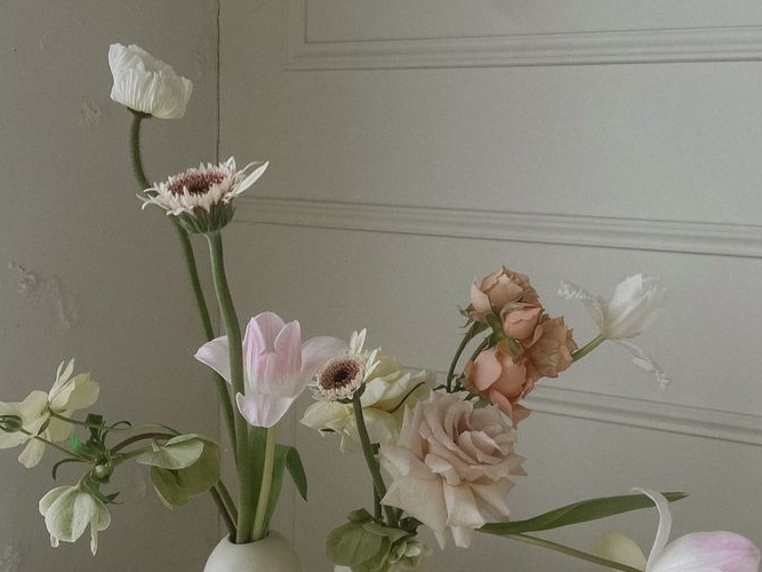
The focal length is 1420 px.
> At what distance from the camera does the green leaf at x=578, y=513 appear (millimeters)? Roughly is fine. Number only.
1040
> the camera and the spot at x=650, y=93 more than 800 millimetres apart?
Yes
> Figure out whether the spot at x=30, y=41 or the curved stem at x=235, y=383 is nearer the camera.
curved stem at x=235, y=383
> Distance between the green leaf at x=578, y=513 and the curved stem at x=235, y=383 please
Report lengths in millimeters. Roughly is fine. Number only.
268
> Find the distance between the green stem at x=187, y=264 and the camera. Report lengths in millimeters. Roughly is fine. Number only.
1010
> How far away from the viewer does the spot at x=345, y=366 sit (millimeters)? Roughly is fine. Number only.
1001
